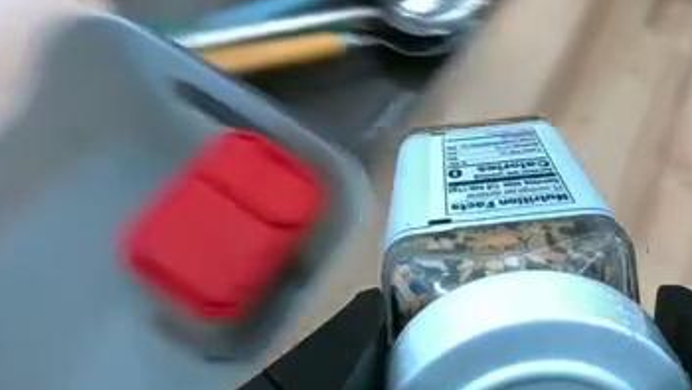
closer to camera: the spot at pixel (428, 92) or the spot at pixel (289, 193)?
the spot at pixel (289, 193)
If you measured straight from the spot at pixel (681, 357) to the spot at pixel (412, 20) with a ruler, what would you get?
~12.3 inches
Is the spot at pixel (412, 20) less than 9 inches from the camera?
no
